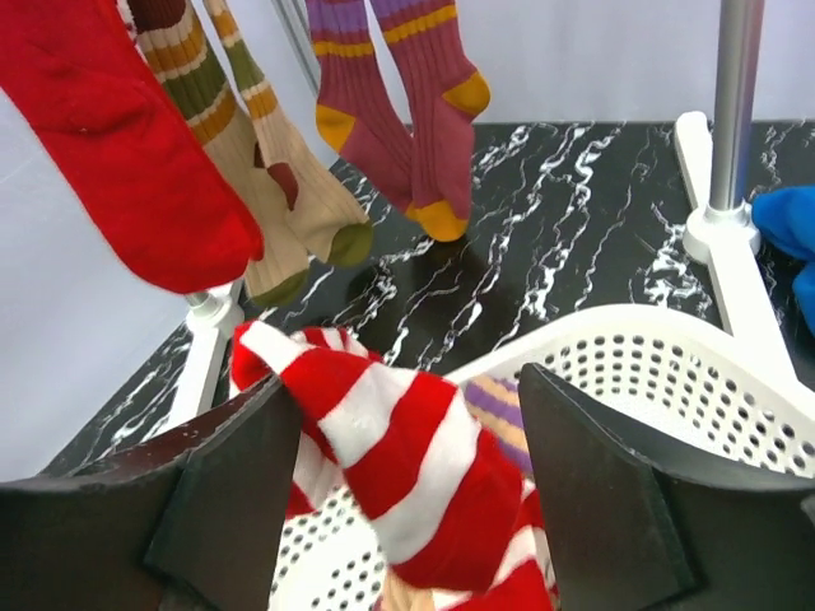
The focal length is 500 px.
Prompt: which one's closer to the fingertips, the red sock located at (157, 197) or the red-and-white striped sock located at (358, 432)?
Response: The red-and-white striped sock.

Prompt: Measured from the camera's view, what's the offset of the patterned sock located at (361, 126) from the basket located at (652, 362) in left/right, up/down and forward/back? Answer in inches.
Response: 8.1 inches to the left; 8.4 inches up; 6.4 inches forward.

